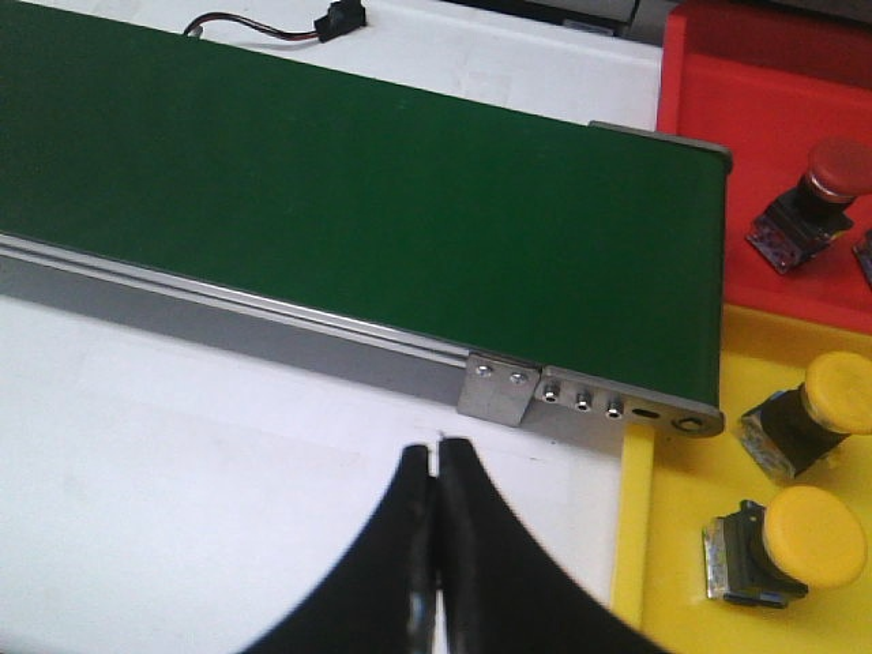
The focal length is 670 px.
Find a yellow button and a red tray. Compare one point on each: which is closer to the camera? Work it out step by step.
Yellow button: at (812, 534), depth ~ 25.7 cm
Red tray: at (765, 82), depth ~ 49.0 cm
Comparison: 25.7 < 49.0
Closer: yellow button
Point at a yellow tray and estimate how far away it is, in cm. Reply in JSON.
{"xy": [683, 483], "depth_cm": 34.1}
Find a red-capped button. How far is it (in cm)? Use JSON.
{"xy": [839, 162], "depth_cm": 34.8}
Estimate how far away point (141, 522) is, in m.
0.320
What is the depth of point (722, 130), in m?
0.465
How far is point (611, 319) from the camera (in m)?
0.306
